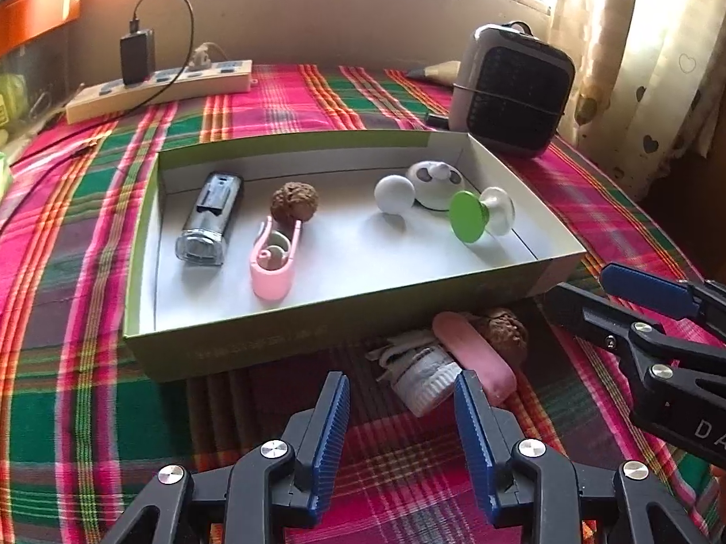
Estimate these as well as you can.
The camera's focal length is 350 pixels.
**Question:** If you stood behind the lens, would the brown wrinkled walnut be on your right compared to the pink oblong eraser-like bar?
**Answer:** no

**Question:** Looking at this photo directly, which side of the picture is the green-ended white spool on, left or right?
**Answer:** right

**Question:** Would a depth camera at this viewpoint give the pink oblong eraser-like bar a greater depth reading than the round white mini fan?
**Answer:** no

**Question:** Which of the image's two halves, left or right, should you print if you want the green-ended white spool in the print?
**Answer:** right

